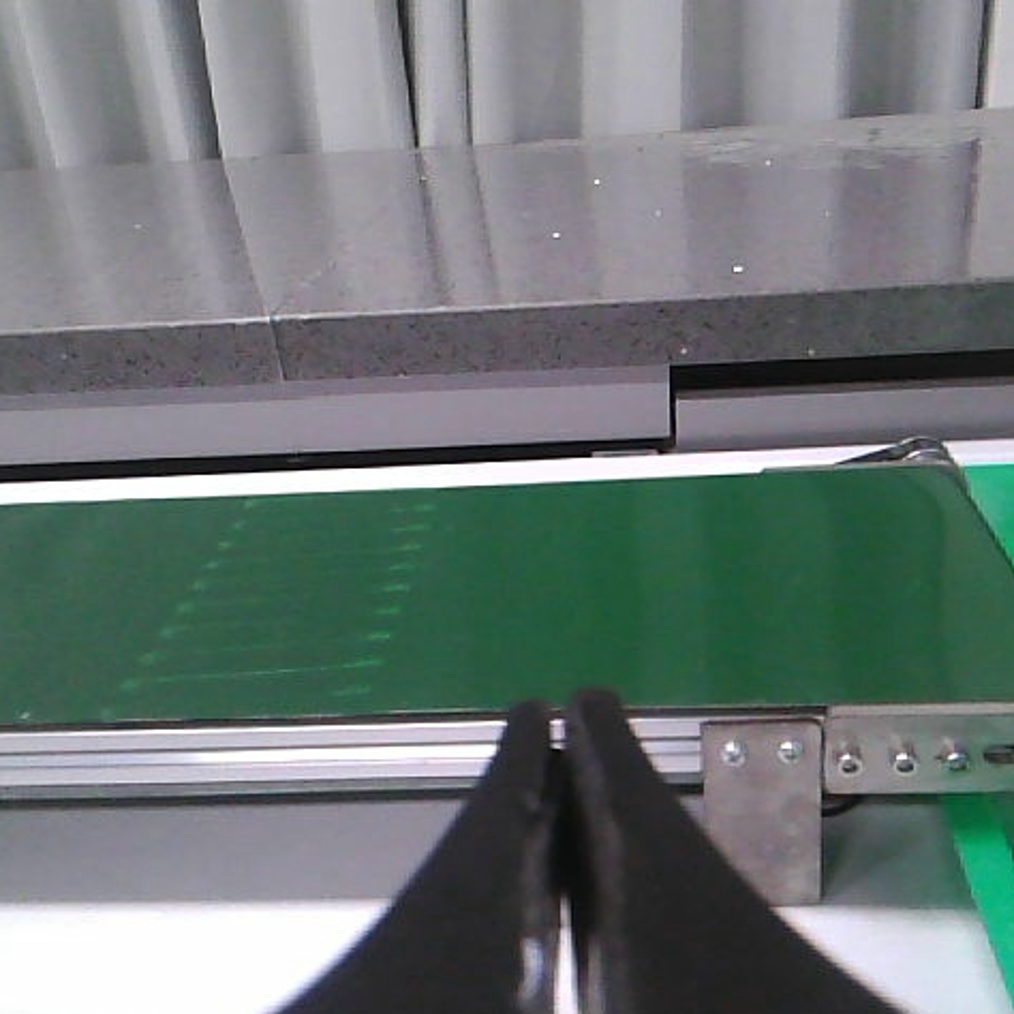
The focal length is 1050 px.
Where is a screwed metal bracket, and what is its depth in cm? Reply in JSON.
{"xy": [762, 764], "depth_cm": 30.0}
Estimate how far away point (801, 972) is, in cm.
6.5
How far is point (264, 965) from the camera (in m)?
0.32
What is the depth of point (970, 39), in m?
1.11
